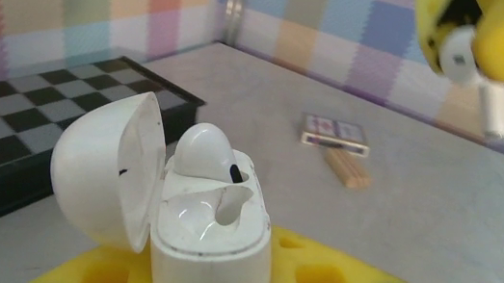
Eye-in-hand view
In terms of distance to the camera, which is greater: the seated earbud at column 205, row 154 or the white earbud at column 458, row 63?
white earbud
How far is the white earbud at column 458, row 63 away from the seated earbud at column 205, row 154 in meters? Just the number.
0.07
